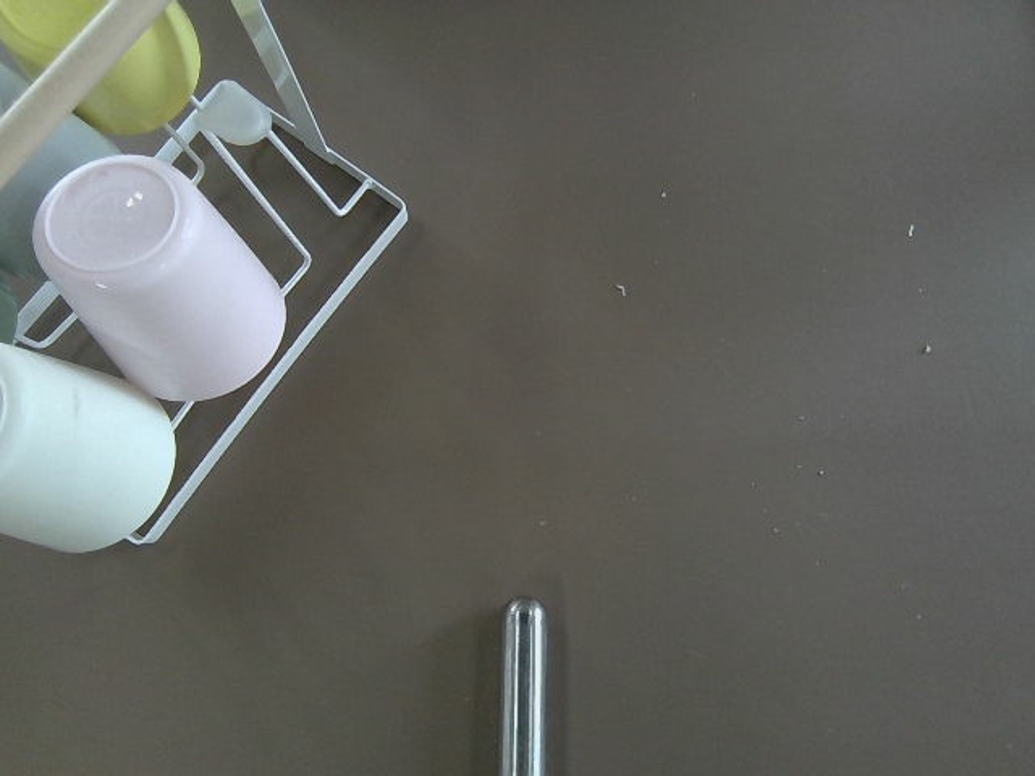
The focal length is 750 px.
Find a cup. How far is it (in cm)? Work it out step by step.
Location: (178, 299)
Edges: (74, 172), (244, 381)
Apparent size = √((244 - 74)² + (381 - 172)²) = 269 px
Actual size ≈ 9.9 cm
Depth = focal length · actual size / apparent size = 750 · 9.9 / 269 = 27.6 cm
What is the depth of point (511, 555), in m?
0.40
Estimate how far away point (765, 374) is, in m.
0.42
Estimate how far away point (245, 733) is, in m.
0.38
